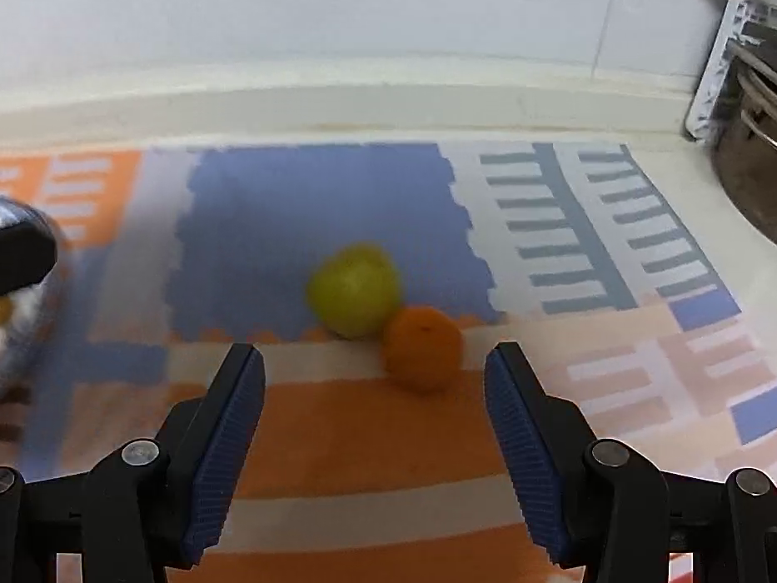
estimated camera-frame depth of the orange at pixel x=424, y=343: 9 in
